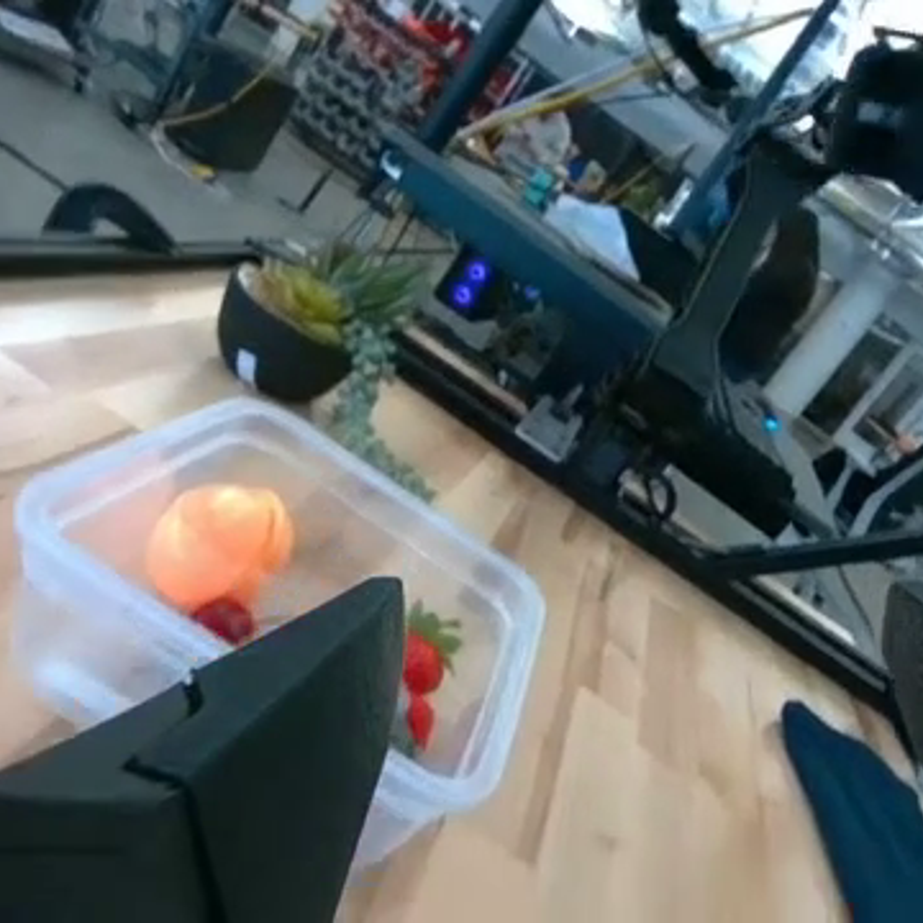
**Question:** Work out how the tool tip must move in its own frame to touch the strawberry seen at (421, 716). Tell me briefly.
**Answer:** About 2.8 inches left, 5.9 inches down and 7.1 inches forward.

